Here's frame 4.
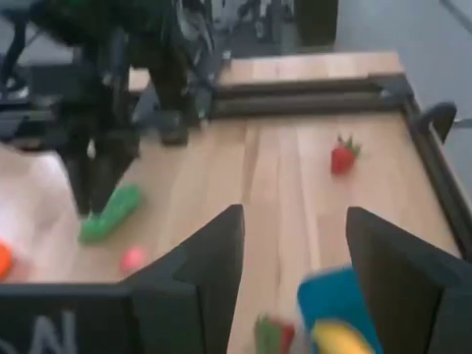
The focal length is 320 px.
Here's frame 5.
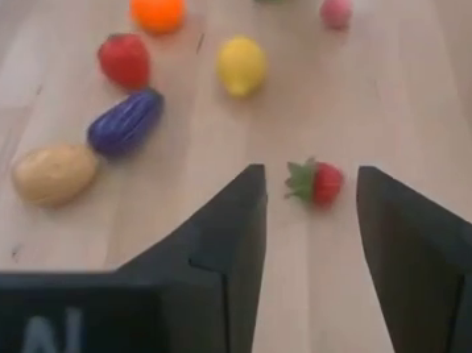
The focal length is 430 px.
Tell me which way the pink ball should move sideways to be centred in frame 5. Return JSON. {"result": "left"}
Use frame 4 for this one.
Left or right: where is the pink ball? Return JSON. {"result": "left"}
